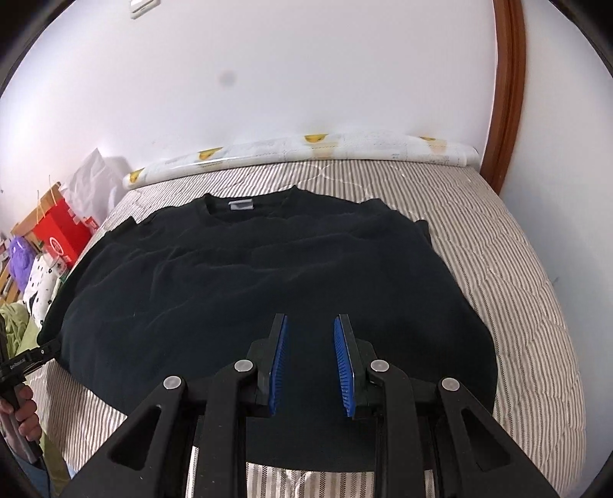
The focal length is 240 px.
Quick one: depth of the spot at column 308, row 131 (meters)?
0.457
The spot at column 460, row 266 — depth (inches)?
9.7
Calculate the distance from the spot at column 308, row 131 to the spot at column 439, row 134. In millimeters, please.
297
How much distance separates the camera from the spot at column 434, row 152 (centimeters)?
40.2
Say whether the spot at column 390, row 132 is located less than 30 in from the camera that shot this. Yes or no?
Yes.
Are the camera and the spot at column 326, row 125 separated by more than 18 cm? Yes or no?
Yes.
